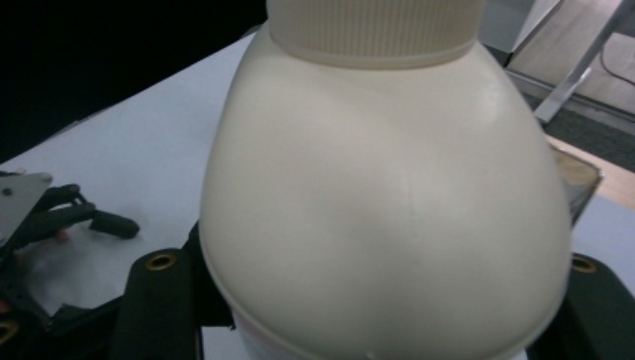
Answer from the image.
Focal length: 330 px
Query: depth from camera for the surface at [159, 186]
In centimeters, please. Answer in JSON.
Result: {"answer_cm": 36.8}
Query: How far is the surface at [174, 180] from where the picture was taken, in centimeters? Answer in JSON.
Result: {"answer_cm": 37.2}
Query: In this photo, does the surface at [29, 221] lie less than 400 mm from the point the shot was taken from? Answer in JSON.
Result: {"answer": true}
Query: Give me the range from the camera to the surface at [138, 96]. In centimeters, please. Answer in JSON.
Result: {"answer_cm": 47.2}
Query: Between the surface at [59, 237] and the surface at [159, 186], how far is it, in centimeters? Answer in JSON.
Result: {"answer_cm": 10.7}
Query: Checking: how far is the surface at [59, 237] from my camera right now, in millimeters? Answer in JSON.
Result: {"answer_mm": 332}
